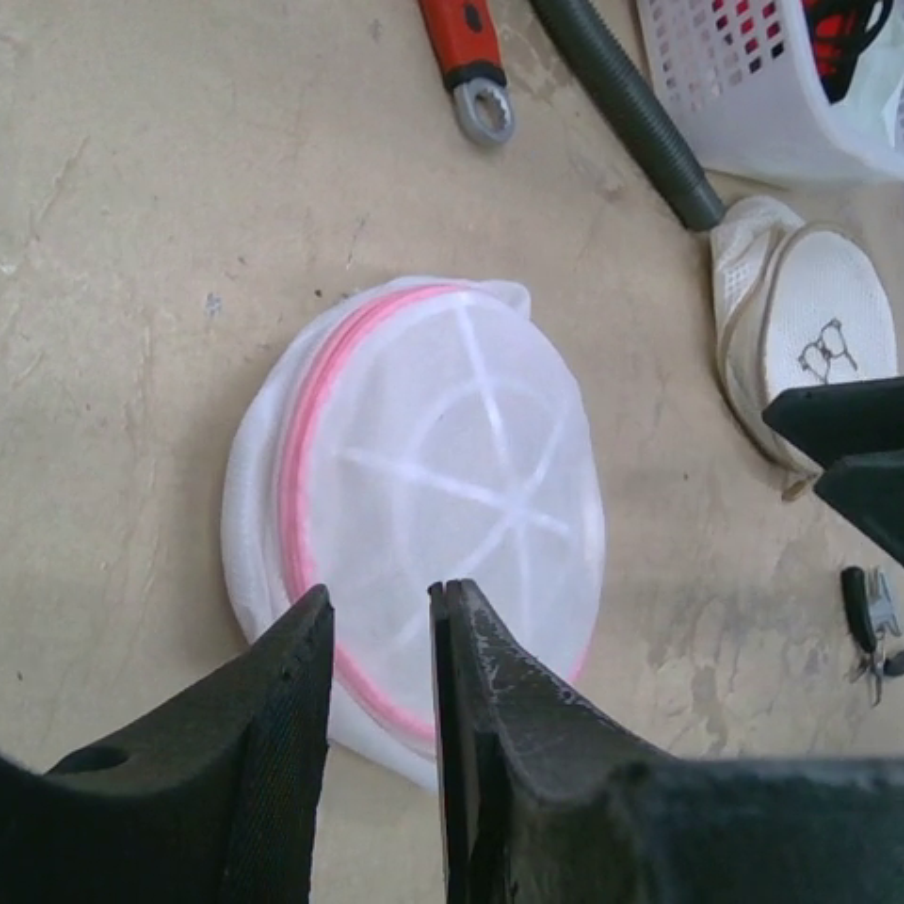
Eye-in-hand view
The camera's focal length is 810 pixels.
From the fingertips, the distance to the black hose comes to 371 mm.
The white basket near (739, 89) sits 382 mm from the gripper's fingertips.
